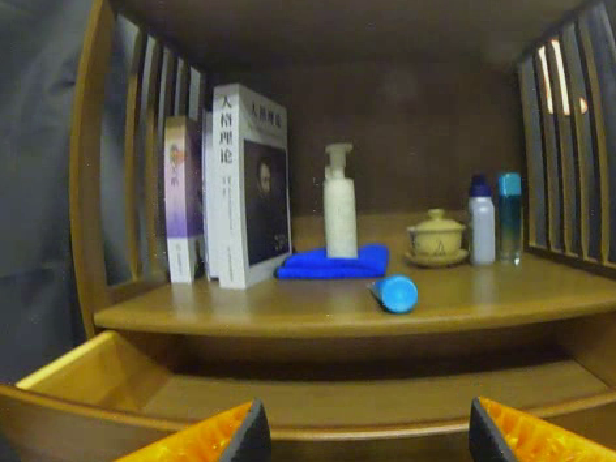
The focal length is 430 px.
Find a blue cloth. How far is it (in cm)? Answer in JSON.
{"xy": [306, 265], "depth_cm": 53.7}
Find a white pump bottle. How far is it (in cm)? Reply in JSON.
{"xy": [339, 187], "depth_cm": 58.0}
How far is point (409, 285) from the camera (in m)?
0.367
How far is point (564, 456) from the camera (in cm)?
9.4
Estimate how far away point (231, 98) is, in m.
0.471
